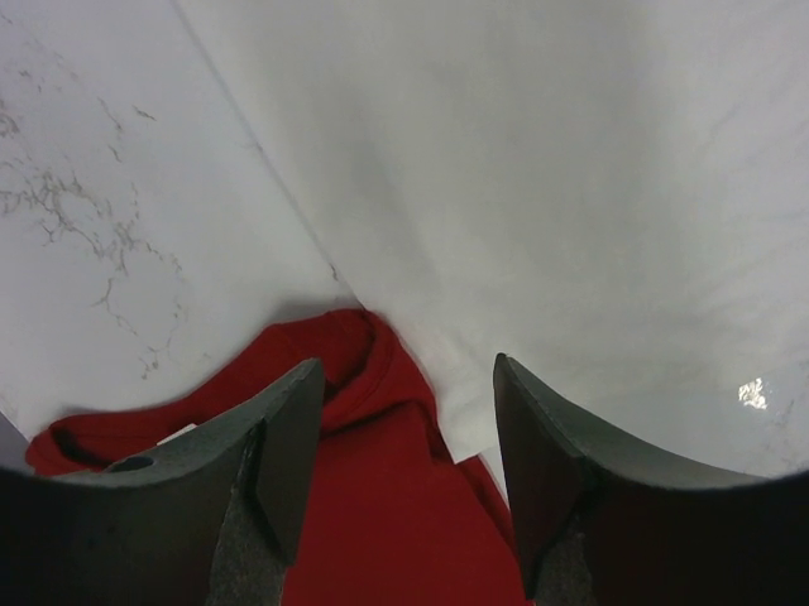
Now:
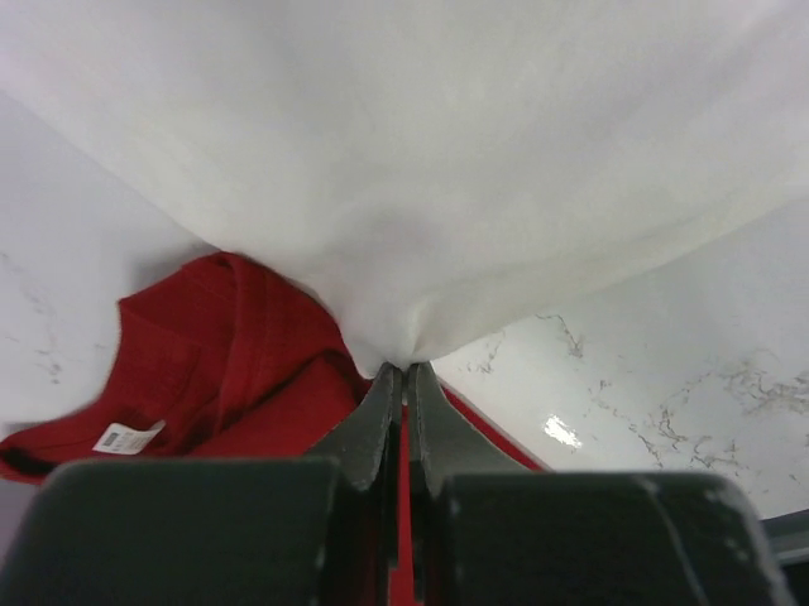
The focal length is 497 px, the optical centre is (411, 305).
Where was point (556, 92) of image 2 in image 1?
[622, 269]
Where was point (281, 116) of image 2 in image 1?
[448, 234]
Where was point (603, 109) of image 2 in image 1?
[646, 286]
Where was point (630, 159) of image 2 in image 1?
[653, 319]
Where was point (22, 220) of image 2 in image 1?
[213, 246]
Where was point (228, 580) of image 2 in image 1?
on the gripper
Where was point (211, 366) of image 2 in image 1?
hidden
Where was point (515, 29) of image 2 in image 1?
[610, 229]
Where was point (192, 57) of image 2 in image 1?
[409, 185]
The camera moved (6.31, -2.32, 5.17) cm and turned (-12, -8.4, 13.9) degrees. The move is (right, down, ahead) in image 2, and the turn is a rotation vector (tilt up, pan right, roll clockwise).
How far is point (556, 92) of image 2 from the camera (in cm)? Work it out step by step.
In image 1: (622, 269)
Lens distortion: small
Without the rotation = (622, 269) rotated by (12, 8.4, -13.9) degrees = (697, 88)
Shift in x = 697 - 556 = 141 px
Pixels from centre = 697 - 411 = 286 px
Depth = (focal length × move right - pixels from centre × move ahead) / shift = (497 × 6.31 - 286 × 5.17) / 141 = (3136.07 - 1478.62) / 141 = 1657.45 / 141 = 11.8 cm
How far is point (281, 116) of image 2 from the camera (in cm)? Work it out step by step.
In image 1: (448, 234)
Lens distortion: small
Without the rotation = (448, 234) rotated by (12, 8.4, -13.9) degrees = (493, 104)
Shift in x = 493 - 281 = 212 px
Pixels from centre = 493 - 411 = 82 px
Depth = (focal length × move right - pixels from centre × move ahead) / shift = (497 × 6.31 - 82 × 5.17) / 212 = (3136.07 - 423.94) / 212 = 2712.13 / 212 = 12.8 cm
